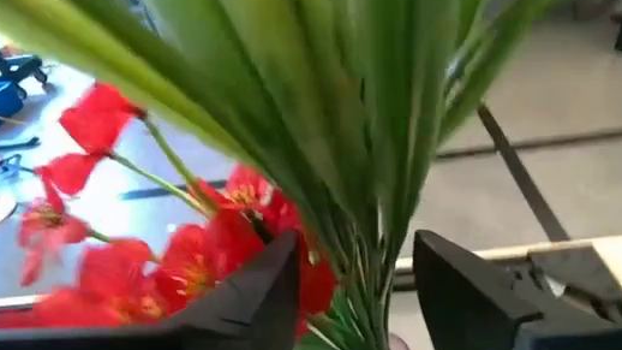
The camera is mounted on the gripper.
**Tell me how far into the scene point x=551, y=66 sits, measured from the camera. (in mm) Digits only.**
2405

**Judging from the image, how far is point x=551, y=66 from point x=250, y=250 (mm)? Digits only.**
2844

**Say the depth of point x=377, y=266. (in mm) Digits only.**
114

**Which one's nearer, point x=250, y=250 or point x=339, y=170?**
point x=339, y=170

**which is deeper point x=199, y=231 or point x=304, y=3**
point x=199, y=231

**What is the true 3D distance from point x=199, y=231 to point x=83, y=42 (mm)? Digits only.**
76

